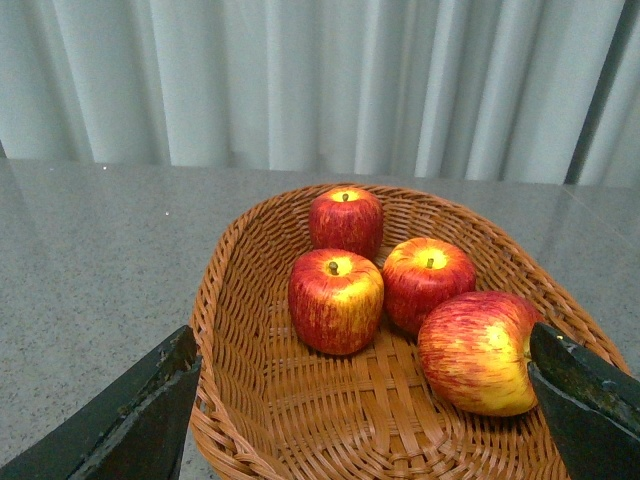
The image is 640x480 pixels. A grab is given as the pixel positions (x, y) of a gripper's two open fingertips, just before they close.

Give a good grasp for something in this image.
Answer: [[274, 303], [396, 306]]

